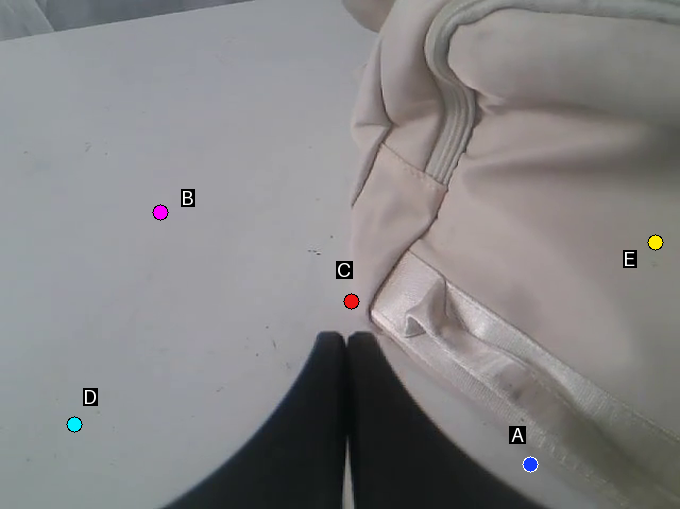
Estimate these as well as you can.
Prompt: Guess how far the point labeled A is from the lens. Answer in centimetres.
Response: 22.3 centimetres

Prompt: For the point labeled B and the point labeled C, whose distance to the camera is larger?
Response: The point labeled B

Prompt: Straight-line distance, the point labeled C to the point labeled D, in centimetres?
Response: 15.7 centimetres

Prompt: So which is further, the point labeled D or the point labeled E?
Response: The point labeled D

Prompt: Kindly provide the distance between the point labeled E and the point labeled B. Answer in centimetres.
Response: 31.6 centimetres

